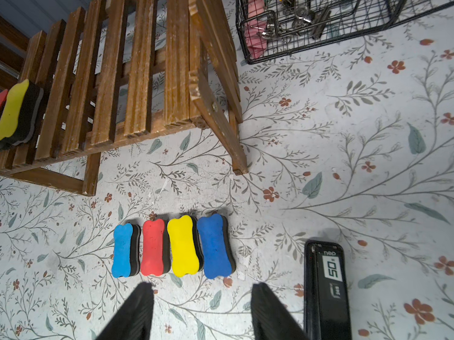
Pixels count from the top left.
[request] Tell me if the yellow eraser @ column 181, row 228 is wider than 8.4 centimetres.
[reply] no
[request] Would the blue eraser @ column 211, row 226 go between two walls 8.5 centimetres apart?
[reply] yes
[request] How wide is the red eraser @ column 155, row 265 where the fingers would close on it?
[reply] The red eraser @ column 155, row 265: about 3.9 centimetres.
